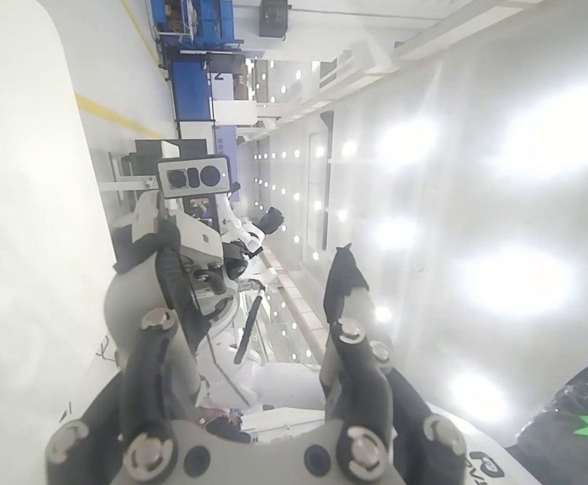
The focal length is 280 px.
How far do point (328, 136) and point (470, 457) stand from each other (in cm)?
713.2

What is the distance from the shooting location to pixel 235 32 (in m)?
5.089

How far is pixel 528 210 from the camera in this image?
3726mm

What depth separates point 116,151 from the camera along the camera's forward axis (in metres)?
2.533

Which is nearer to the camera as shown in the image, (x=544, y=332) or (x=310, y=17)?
(x=544, y=332)

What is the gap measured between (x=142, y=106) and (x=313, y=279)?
5.006 m

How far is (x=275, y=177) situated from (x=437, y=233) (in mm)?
3908

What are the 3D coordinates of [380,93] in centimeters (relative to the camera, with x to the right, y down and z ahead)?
(155.0, -276.7, 567.7)

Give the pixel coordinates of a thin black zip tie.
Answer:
[248, 321]

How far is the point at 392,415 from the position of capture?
7.6cm

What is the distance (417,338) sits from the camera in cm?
495.6

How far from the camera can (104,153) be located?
2258 mm

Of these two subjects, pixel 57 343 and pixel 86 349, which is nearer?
pixel 57 343

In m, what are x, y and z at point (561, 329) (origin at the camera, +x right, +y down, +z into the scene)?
(2.996, 1.016, 3.462)

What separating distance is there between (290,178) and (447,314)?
4527 millimetres

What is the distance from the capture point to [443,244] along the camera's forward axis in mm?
4578

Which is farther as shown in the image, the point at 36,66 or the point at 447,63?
the point at 447,63

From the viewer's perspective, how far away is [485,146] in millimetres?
4121
